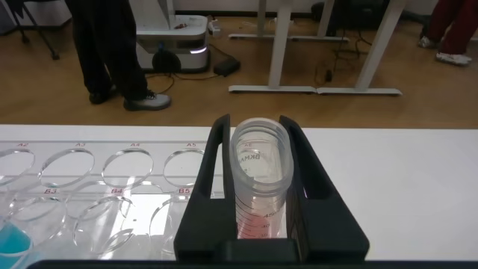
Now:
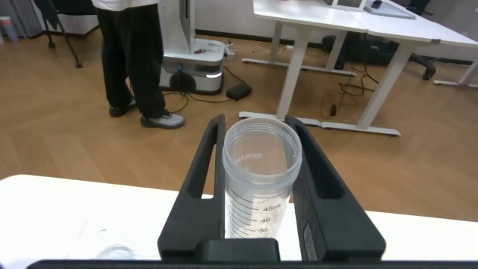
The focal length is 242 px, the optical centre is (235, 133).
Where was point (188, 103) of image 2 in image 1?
[174, 83]
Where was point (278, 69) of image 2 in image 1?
[267, 42]
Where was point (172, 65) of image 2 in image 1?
[152, 44]
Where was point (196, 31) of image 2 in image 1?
[177, 10]
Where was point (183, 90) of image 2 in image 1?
[168, 71]
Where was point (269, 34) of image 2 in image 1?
[254, 8]
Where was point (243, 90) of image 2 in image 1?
[230, 64]
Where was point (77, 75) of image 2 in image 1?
[55, 67]
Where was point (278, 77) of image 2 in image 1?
[268, 49]
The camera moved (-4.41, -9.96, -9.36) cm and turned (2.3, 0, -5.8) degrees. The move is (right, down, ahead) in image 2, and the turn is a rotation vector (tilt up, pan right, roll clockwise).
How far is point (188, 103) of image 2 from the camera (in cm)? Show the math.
Same point in image 1: (174, 83)
Lens distortion: small
With the camera's turn undone = (174, 83) rotated by (-2.3, 0, 5.8) degrees = (179, 87)
Disparity in y = 87 − 103 = -16 px
Pixels from centre = 87 − 133 = -46 px
Depth = (focal length × move down − pixels from centre × move ahead) ÷ disparity = (242 × (-9.96) − (-46) × (-9.36)) ÷ (-16) = (-2410.32 − 430.56) ÷ (-16) = -2840.88 ÷ (-16) = 177.6 cm
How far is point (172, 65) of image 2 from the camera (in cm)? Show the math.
Same point in image 1: (152, 44)
Lens distortion: small
With the camera's turn undone = (152, 44) rotated by (-2.3, 0, 5.8) degrees = (162, 47)
Disparity in y = 47 − 65 = -18 px
Pixels from centre = 47 − 133 = -86 px
Depth = (focal length × move down − pixels from centre × move ahead) ÷ disparity = (242 × (-9.96) − (-86) × (-9.36)) ÷ (-18) = (-2410.32 − 804.96) ÷ (-18) = -3215.28 ÷ (-18) = 178.6 cm
